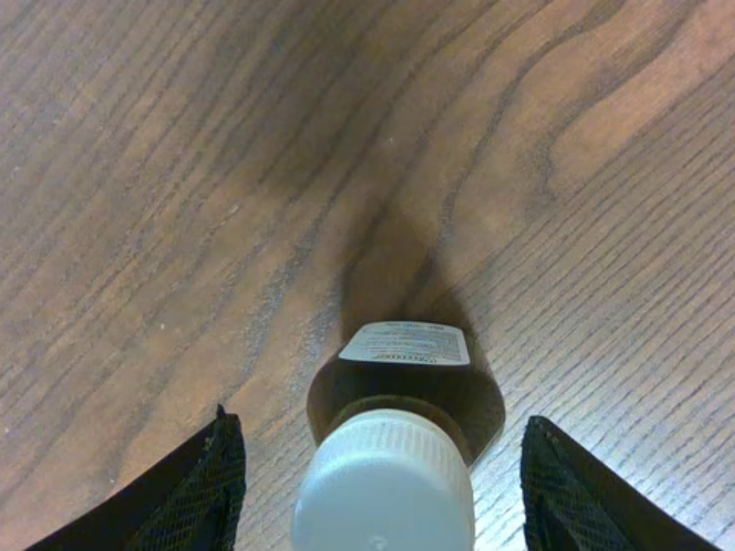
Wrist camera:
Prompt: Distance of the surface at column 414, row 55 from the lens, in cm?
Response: around 17.9 centimetres

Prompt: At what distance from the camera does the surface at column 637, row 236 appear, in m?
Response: around 0.172 metres

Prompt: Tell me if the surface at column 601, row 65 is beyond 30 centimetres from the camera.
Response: no

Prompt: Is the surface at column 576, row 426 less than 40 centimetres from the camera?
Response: yes

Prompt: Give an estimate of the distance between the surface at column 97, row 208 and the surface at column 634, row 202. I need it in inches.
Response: around 8.0 inches

